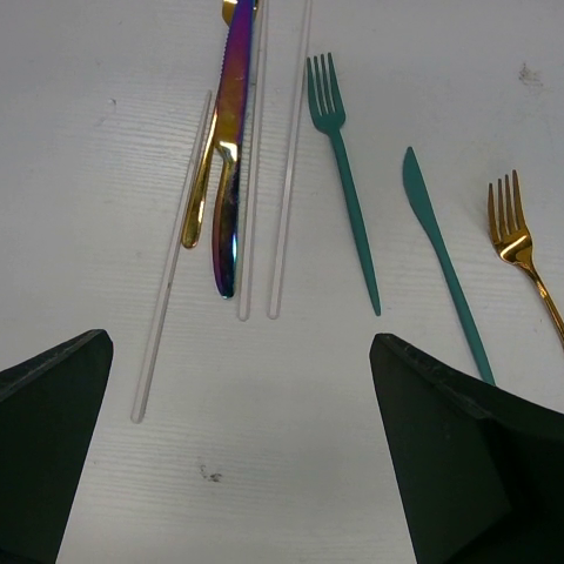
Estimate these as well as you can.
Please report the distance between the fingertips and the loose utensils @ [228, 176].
Approx. 18.4 cm
